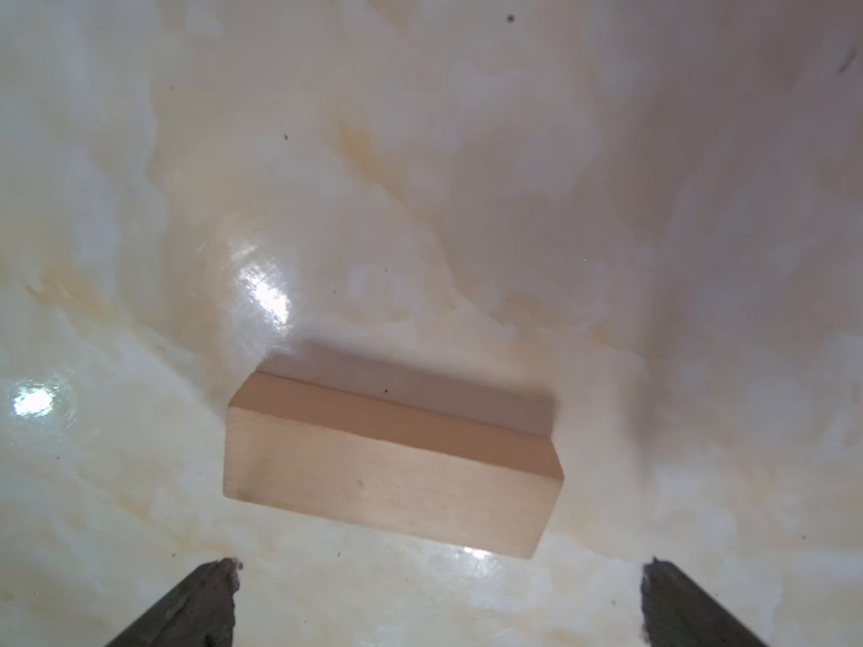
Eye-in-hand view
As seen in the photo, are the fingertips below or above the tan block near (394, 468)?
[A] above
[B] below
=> B
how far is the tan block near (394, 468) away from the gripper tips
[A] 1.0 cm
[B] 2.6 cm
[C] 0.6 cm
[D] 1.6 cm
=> B
